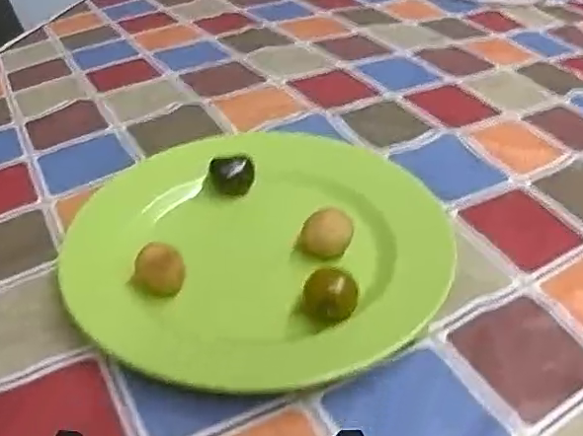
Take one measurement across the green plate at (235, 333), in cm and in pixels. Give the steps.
Real size: about 21.3 cm
Edges: (58, 263), (454, 263)
Size in the image = 454 - 58 = 396 px
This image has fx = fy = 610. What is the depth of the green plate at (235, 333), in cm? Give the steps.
Distance = focal length * real size / size in the image = 610 * 21.3 / 396 = 32.8 cm
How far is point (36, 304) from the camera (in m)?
0.337
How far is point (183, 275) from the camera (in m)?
0.319
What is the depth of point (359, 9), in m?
0.683
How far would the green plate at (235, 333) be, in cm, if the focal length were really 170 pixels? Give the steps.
Distance = focal length * real size / size in the image = 170 * 21.3 / 396 = 9.1 cm
